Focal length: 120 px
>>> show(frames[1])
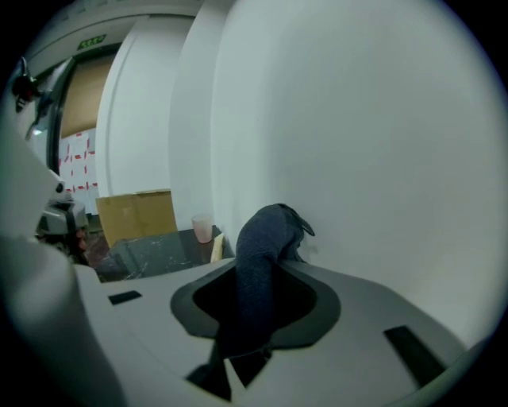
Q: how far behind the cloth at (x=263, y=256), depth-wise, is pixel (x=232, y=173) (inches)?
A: about 9.8 inches
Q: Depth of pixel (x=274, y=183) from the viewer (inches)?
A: about 7.4 inches
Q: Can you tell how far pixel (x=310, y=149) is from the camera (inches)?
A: about 4.8 inches
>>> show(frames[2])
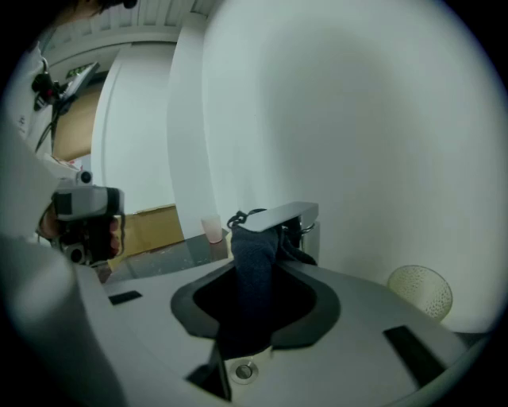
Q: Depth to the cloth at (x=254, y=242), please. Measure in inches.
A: about 3.4 inches
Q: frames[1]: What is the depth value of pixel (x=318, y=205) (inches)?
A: about 4.9 inches
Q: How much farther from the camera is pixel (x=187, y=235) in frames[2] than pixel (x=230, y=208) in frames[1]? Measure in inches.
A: 6.5 inches
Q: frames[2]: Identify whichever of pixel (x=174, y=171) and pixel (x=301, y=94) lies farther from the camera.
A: pixel (x=174, y=171)
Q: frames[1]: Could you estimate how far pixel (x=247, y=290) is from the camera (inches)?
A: about 3.2 inches
